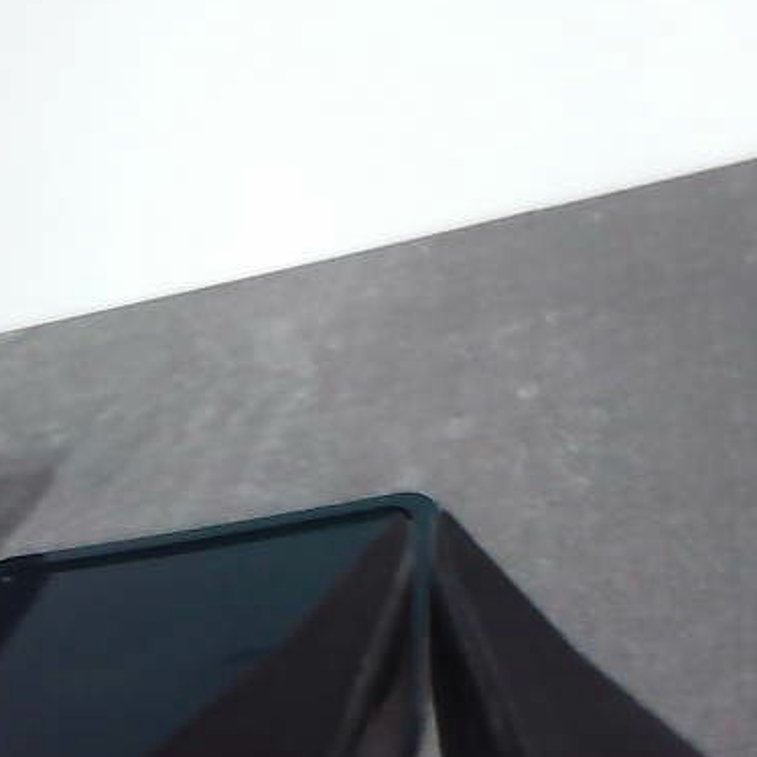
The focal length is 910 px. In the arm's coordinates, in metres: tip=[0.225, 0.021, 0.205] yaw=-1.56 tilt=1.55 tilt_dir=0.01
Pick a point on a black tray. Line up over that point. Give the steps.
Black tray: at (139, 656)
Where the gripper would land: below the image
Gap right in the image: about -0.186 m
Gap up in the image: about 0.220 m
Image right, in the arm's axes = (cos(yaw), sin(yaw)) = (cos(-1.56), sin(-1.56)) = (0.011, -1.000)
Image up, in the arm's axes = (-sin(yaw), cos(yaw)) = (1.000, 0.011)
Move = gap right * image right + gap up * image up = -0.186 * (0.011, -1.000) + 0.220 * (1.000, 0.011) = (0.218, 0.188) m
New position = tip + move = (0.225, 0.021) + (0.218, 0.188) = (0.443, 0.209) m
Distance to move = sqrt(0.218^2 + 0.188^2) = 0.288 m
Lined up before the move (within 0.02 m)? 0.288 >= 0.02, so no
